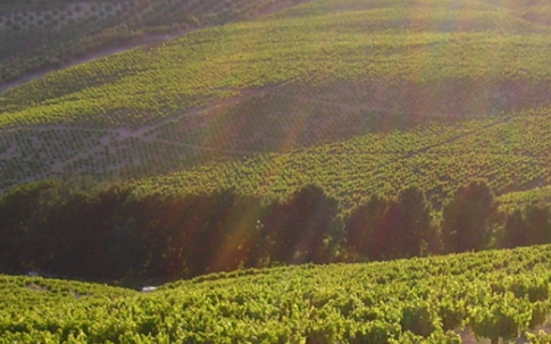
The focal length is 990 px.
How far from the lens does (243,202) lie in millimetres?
55537

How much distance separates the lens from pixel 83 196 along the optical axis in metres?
56.2

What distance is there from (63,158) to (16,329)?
143 feet

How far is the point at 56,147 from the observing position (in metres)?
71.1

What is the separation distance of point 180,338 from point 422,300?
6729 mm

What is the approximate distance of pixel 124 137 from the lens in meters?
72.8

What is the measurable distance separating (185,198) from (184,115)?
21.4 metres

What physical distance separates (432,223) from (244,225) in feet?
33.6

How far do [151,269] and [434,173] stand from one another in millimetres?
19072

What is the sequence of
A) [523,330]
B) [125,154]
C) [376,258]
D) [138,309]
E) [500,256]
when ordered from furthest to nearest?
[125,154] > [376,258] > [500,256] > [138,309] > [523,330]

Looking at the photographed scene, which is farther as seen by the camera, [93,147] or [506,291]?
[93,147]

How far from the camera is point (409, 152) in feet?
219

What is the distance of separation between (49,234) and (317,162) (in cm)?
1957

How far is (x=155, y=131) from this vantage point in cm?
7406

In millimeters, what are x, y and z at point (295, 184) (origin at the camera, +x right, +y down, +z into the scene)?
(1261, 776, 61119)

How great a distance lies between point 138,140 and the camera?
72607 mm

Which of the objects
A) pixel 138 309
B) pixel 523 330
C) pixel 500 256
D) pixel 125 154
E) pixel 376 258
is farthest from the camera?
pixel 125 154

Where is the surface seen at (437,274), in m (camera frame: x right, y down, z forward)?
(6.34, 3.99, 38.66)

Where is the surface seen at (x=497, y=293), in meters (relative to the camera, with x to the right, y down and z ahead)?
(6.32, 3.47, 28.30)

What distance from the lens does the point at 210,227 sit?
2167 inches

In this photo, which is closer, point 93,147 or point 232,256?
point 232,256

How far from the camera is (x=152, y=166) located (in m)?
68.2
